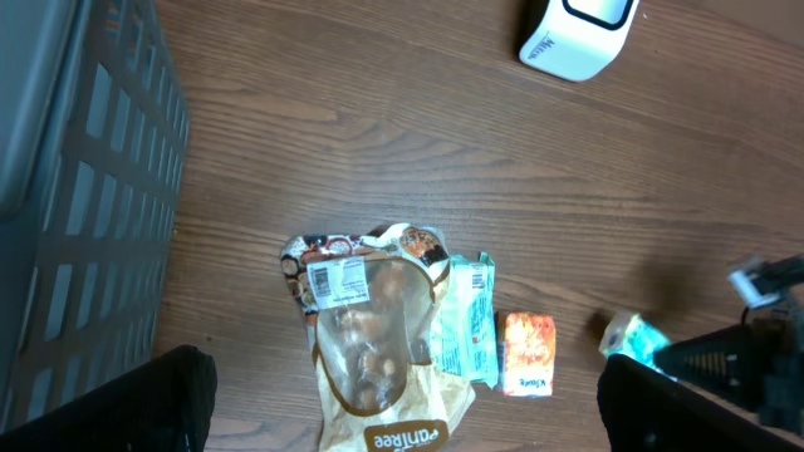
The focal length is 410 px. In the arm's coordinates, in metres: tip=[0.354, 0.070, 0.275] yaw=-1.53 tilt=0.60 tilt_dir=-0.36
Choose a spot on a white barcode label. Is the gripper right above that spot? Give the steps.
White barcode label: at (339, 284)
Going straight down, the gripper lands at: (322, 294)
Gap right in the image ≈ 0.013 m
Gap up in the image ≈ 0.008 m
Image right, in the arm's axes = (cos(yaw), sin(yaw)) = (cos(-1.53), sin(-1.53)) = (0.041, -0.999)
Image up, in the arm's axes = (-sin(yaw), cos(yaw)) = (0.999, 0.041)
Move = gap right · image right + gap up · image up = 0.013 · (0.041, -0.999) + 0.008 · (0.999, 0.041) = (0.009, -0.013) m
Goal = tip + move = (0.354, 0.070) + (0.009, -0.013) = (0.363, 0.057) m
Distance to move = √(0.009² + (-0.013)²) = 0.016 m
Lined up (within 0.02 m)? 0.016 < 0.02, so yes
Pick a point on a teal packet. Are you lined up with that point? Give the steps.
Teal packet: at (461, 330)
Going straight down, the gripper lands at: (322, 294)
Gap right in the image ≈ 0.127 m
Gap up in the image ≈ -0.035 m
Image right, in the arm's axes = (cos(yaw), sin(yaw)) = (cos(-1.53), sin(-1.53)) = (0.041, -0.999)
Image up, in the arm's axes = (-sin(yaw), cos(yaw)) = (0.999, 0.041)
Move = gap right · image right + gap up · image up = 0.127 · (0.041, -0.999) + (-0.035) · (0.999, 0.041) = (-0.030, -0.128) m
Goal = tip + move = (0.354, 0.070) + (-0.030, -0.128) = (0.324, -0.058) m
Distance to move = √((-0.030)² + (-0.128)²) = 0.131 m
Lined up (within 0.02 m)? 0.131 ≥ 0.02, so no
